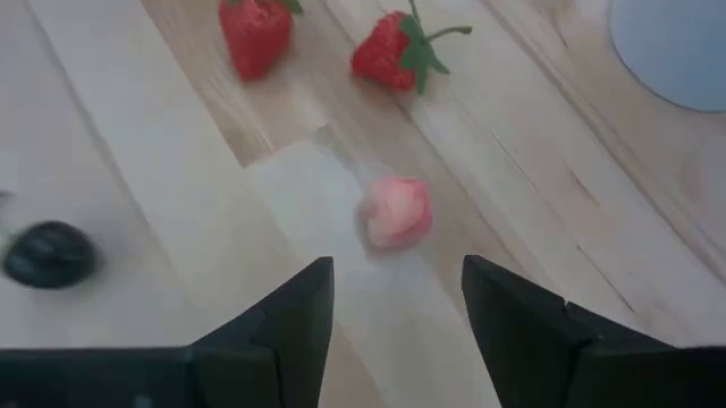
Q: A hand sweeping in sideways from the left side of the frame would come level with which one first, the small dark ball seen at x=49, y=261 or the pink wrinkled ball seen at x=397, y=203?
a) the small dark ball
b) the pink wrinkled ball
A: a)
Q: If a cursor that belongs on the pink wrinkled ball seen at x=397, y=203 sat on the small dark ball seen at x=49, y=261 instead, which way would it be off, left or right?
a) right
b) left
A: b)
